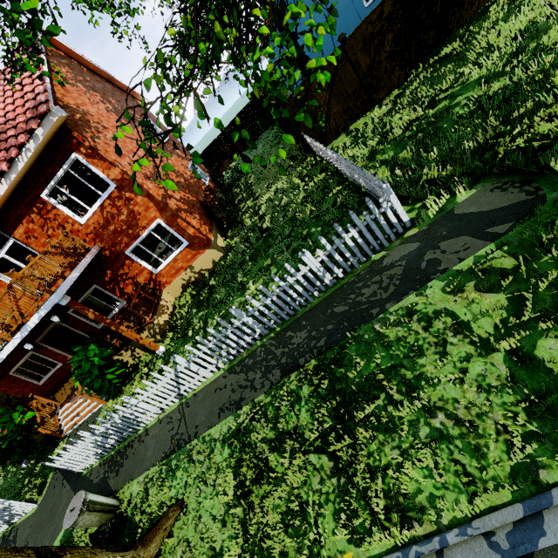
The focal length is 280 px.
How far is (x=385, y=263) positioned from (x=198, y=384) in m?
5.60

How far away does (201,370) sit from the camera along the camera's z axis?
23.3 feet

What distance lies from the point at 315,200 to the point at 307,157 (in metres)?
4.30

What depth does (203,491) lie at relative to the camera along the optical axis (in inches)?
209

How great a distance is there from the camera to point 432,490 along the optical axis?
3221mm

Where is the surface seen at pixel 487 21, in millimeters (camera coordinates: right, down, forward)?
(5876, -7250, 7852)

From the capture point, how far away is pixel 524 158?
4.87 meters

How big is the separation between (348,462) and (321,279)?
3.76 m

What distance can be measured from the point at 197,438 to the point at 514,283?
664 cm

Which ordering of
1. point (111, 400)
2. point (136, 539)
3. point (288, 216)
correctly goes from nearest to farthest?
point (136, 539), point (288, 216), point (111, 400)

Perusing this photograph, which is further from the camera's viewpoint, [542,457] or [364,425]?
[364,425]

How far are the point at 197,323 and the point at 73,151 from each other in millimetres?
6591

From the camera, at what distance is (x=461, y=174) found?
5.79 meters

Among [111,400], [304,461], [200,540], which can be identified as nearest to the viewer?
[304,461]

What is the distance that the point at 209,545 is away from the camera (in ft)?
15.1

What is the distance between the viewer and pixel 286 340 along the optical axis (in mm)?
6219

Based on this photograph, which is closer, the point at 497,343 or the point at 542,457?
the point at 542,457

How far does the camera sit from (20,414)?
11.0 metres

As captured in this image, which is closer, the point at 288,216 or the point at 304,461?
the point at 304,461

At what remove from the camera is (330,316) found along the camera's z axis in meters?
5.74

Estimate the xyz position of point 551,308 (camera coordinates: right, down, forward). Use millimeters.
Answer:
(3384, 363, 3465)

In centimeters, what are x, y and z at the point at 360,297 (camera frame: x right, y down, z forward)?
(161, 37, 552)

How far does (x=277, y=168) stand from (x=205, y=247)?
5.35 m
